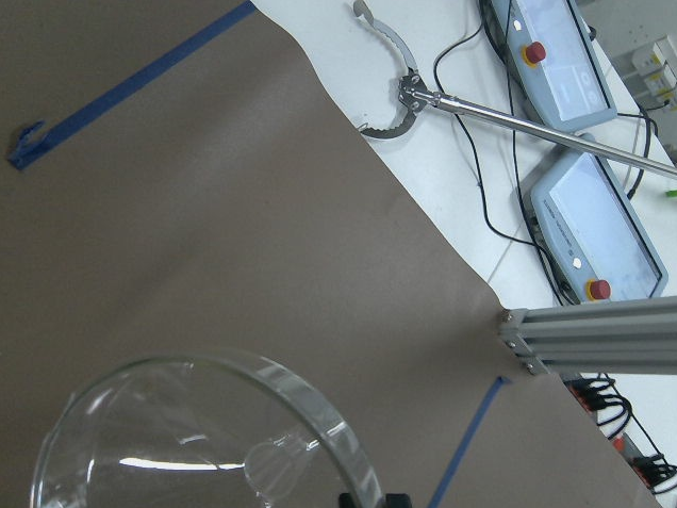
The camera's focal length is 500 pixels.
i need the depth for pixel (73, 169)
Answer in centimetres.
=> Roughly 30.7 cm.
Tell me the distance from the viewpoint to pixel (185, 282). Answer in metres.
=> Roughly 0.331 m.
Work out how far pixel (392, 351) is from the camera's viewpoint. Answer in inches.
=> Roughly 16.2 in.
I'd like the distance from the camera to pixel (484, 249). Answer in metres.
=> Roughly 0.648 m.
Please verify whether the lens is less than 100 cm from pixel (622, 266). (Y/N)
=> Y.
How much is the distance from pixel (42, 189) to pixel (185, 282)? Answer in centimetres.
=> Roughly 10.1 cm.
